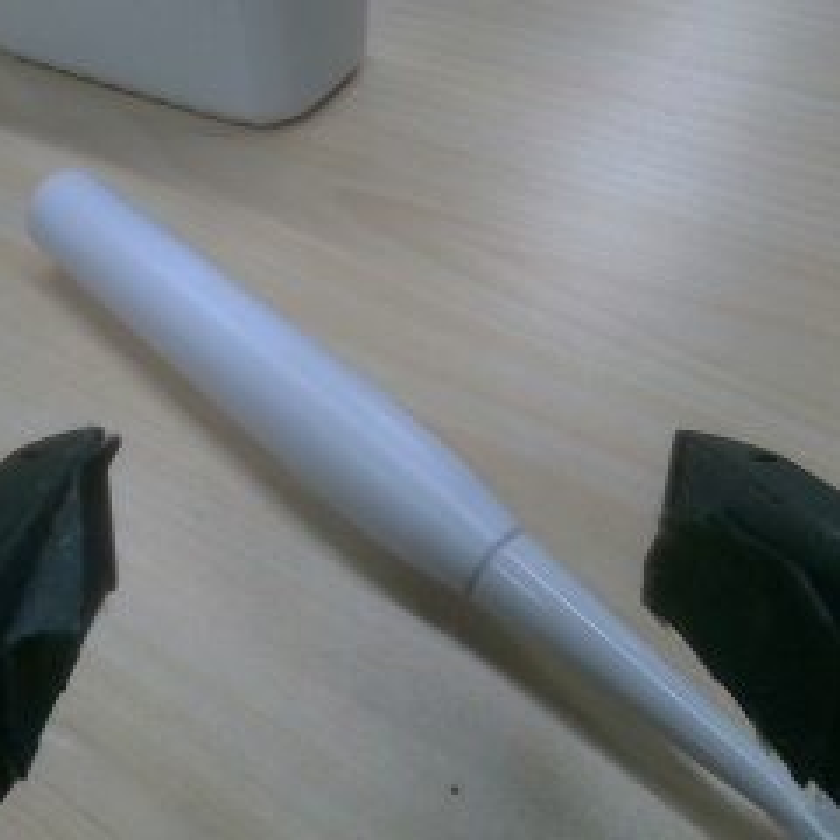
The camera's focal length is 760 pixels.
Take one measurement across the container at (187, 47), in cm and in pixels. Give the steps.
Actual size ≈ 11.6 cm
Edge pixels: (40, 63), (358, 63)
Size in the image = 358 − 40 = 318 px
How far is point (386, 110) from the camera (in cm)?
25.8
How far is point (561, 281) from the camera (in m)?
0.204
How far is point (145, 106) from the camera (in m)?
0.264
